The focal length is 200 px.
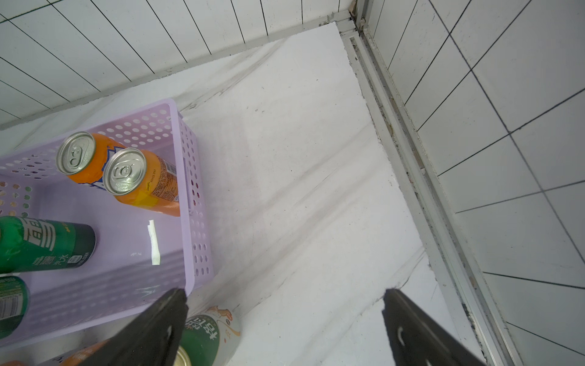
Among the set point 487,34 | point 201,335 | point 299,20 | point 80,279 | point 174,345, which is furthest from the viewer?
point 299,20

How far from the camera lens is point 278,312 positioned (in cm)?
27.8

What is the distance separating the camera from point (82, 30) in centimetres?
37.0

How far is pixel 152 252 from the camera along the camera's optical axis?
321mm

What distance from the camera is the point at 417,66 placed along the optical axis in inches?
12.95

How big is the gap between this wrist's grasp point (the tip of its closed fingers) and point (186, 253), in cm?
17.8

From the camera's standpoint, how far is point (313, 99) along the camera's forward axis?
363 mm

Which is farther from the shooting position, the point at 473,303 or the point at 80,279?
the point at 80,279

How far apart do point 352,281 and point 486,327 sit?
0.180 meters

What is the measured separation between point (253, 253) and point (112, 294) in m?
0.223

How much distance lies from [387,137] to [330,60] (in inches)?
6.72

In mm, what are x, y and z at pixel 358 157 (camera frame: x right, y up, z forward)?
(115, 38, 324)

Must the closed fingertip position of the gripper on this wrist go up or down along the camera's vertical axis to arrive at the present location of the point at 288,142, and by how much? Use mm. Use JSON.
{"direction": "up", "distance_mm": 114}

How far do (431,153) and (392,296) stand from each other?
340 mm

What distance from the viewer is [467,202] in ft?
0.978

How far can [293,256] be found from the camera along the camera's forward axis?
0.967 ft

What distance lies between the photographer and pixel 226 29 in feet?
1.313

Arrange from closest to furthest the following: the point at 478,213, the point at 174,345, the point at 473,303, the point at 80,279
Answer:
the point at 174,345
the point at 473,303
the point at 478,213
the point at 80,279

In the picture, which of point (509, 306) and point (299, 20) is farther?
point (299, 20)

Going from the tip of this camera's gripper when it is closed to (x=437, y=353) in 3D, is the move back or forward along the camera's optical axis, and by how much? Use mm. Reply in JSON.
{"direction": "back", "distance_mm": 34}

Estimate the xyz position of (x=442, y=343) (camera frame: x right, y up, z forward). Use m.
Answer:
(0.049, -0.046, 0.063)

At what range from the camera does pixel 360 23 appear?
412 millimetres

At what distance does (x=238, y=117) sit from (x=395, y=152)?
0.901 feet

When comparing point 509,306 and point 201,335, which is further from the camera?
point 509,306

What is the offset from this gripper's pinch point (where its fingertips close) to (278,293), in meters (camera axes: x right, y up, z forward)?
(-0.010, -0.092, 0.189)

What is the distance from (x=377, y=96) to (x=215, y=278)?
390 mm

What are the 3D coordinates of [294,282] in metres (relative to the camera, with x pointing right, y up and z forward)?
(0.013, -0.129, 0.285)
